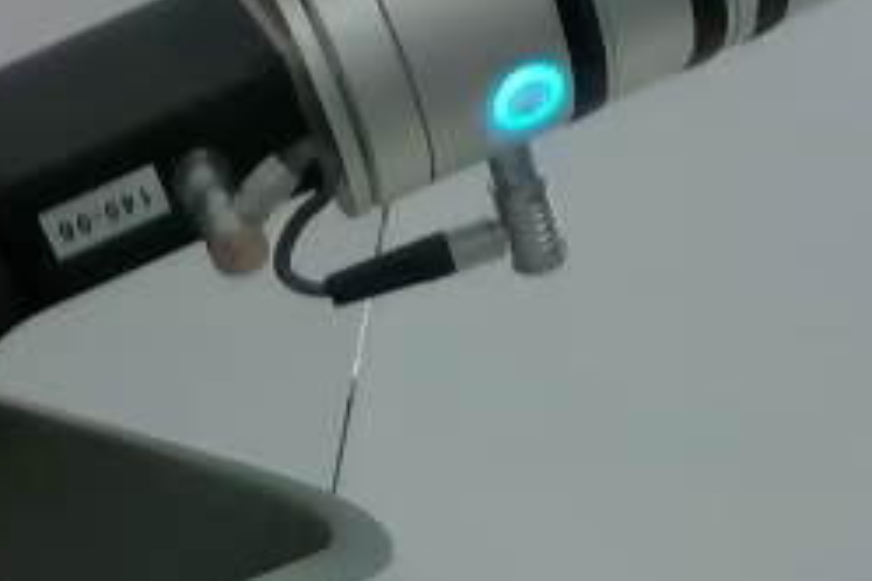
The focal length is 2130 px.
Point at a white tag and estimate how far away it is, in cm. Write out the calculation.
Pixel: (110, 218)
Edges: (46, 240), (164, 187)
Apparent size = √((164 - 46)² + (240 - 187)²) = 129 px
Real size ≈ 2.3 cm
Distance = focal length × real size / apparent size = 2130 × 2.3 / 129 = 38.0 cm
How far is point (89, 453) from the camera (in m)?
0.385
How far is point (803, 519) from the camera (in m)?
0.897
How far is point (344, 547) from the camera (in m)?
0.329
